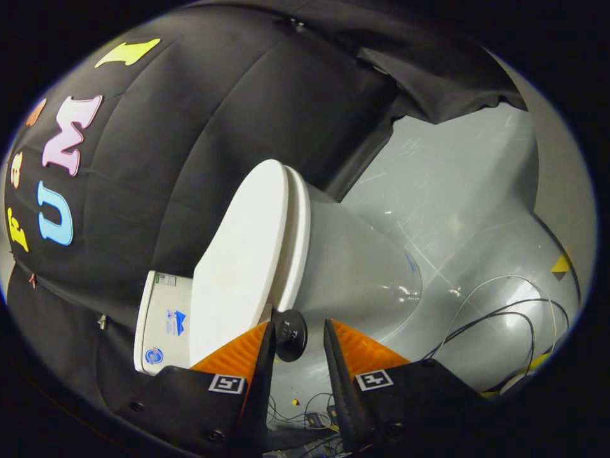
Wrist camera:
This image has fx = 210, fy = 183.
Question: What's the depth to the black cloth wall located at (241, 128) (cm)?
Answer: 56.5

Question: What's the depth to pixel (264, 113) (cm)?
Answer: 55.8

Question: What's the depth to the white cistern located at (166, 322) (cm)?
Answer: 37.9

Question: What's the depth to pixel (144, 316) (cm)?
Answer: 35.0

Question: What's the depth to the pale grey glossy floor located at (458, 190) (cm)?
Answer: 48.6

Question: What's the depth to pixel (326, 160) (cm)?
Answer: 73.1

